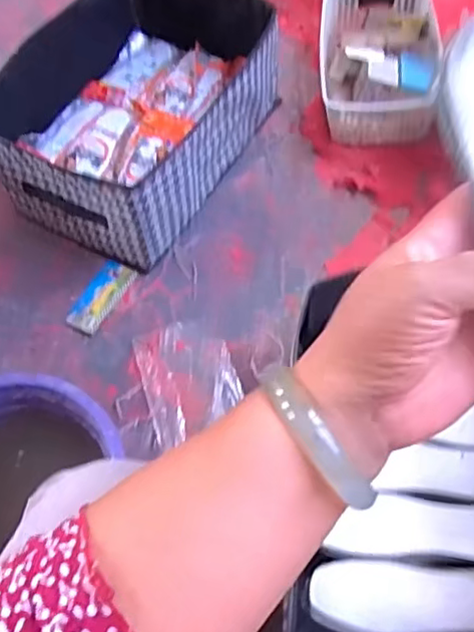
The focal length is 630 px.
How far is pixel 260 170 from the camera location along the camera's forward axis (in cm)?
108.0

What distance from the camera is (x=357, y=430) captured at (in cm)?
26.2

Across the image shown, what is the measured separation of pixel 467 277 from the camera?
24.5 cm

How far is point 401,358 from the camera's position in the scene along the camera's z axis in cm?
24.7

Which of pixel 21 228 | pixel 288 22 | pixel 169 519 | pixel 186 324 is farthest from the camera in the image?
pixel 288 22

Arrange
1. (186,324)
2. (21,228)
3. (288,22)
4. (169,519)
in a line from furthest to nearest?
(288,22) > (21,228) > (186,324) > (169,519)

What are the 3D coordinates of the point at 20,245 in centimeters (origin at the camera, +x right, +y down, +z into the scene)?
(-34.6, -11.3, 101.3)

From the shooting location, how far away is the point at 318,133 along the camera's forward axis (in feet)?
3.608

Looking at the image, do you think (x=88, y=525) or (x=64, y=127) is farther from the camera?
(x=64, y=127)

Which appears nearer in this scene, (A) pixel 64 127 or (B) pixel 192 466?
(B) pixel 192 466

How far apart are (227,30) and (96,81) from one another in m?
0.243

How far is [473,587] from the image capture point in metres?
0.636

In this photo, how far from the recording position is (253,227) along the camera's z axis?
3.323 ft

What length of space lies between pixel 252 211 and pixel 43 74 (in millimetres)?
399

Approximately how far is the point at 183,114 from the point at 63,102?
0.205 m

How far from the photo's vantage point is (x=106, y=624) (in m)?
0.238

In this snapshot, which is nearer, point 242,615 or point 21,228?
point 242,615

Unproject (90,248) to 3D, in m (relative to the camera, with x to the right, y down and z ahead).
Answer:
(-0.230, -0.106, 0.996)

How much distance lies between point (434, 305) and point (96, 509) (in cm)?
16.6

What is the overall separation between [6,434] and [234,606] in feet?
1.931

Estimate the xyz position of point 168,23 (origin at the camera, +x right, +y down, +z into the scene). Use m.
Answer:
(-0.120, -0.515, 1.132)

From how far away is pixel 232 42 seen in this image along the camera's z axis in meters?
1.103

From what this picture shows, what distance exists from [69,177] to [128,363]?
0.889 ft
